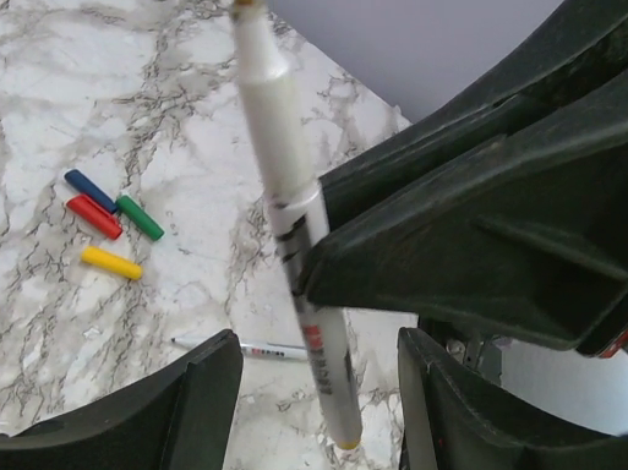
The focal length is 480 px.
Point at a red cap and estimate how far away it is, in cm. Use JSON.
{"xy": [82, 205], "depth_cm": 34.8}
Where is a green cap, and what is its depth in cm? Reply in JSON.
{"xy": [125, 205], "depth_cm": 36.8}
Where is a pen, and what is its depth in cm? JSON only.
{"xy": [265, 76], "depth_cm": 6.5}
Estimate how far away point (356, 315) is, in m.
0.474
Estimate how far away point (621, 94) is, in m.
0.092
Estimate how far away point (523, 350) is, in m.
0.611
